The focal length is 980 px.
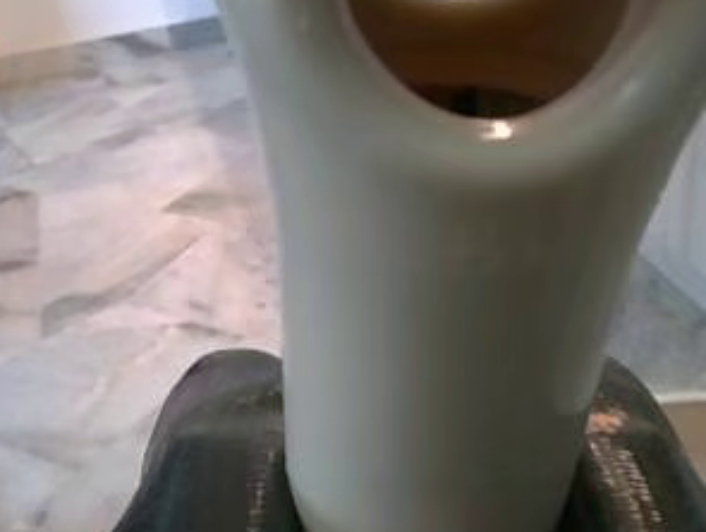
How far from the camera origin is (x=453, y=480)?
0.202 ft

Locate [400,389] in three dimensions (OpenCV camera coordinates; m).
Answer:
(0.003, 0.007, 0.059)

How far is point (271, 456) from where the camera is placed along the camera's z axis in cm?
6.9

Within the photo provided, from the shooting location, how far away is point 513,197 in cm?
6.2

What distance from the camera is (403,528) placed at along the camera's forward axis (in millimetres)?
65

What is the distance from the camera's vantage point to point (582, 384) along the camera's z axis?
0.062 m

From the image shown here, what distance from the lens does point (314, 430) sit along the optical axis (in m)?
0.063

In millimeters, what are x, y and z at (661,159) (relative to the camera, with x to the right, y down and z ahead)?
(21, -7, 66)

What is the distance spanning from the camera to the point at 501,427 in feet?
0.197

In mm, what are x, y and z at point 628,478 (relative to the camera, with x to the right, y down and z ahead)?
(20, 15, 70)

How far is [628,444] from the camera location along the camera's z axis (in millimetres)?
74

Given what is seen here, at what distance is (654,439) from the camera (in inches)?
2.96
